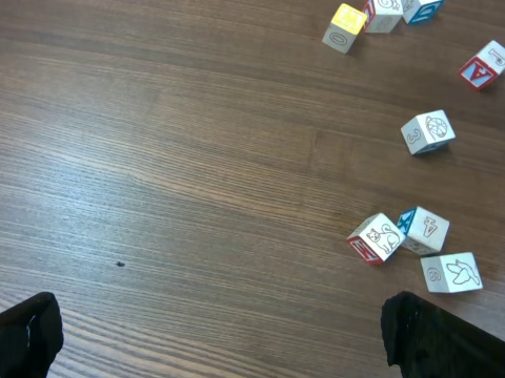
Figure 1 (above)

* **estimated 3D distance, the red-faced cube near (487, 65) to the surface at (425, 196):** 150 mm
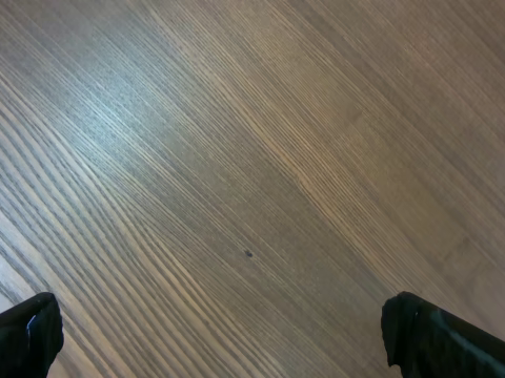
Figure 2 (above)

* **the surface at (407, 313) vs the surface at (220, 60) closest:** The surface at (407, 313)
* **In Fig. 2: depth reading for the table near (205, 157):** 293 mm
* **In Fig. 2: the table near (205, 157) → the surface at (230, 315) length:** 135 mm
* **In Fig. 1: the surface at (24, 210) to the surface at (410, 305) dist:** 320 mm
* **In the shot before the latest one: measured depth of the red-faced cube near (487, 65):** 360 mm
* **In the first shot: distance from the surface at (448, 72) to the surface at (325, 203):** 212 mm
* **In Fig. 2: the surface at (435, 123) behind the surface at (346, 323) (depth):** 53 mm
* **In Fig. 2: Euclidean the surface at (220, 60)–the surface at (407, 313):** 272 mm
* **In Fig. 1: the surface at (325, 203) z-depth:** 329 mm
